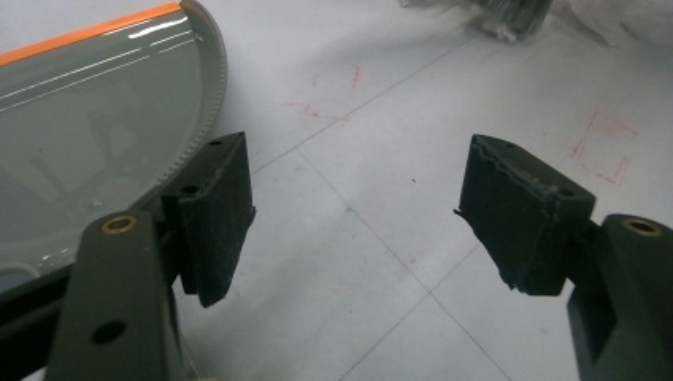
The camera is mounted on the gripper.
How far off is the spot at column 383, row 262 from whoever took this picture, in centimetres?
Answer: 14.9 cm.
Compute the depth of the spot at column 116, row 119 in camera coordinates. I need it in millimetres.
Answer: Estimated at 174 mm.
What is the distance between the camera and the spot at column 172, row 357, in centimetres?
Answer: Looks like 5.1 cm.
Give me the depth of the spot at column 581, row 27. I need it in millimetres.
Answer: Approximately 235 mm.
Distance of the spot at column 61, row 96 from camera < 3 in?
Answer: no
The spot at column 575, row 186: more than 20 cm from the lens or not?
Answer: no
